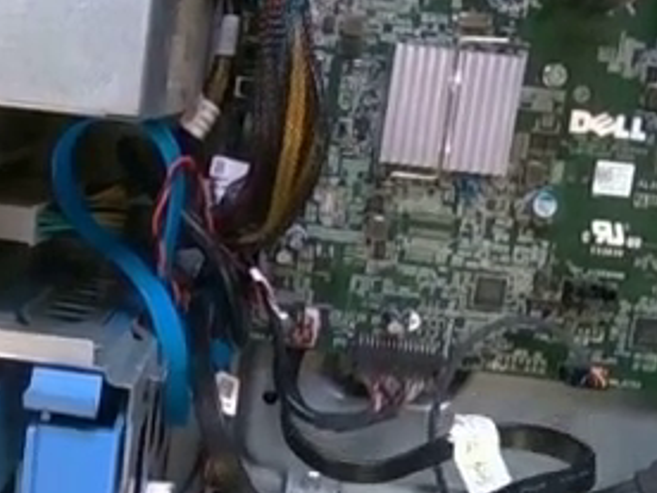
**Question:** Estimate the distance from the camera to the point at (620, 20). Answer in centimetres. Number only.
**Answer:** 33.2

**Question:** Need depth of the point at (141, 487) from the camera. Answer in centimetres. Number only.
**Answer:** 25.3

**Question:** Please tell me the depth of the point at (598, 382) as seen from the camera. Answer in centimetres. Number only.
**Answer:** 33.7

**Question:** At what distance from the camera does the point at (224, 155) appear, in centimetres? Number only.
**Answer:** 32.2

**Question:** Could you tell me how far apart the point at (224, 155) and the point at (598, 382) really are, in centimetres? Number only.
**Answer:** 15.0

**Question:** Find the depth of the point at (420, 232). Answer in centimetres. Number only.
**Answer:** 34.1

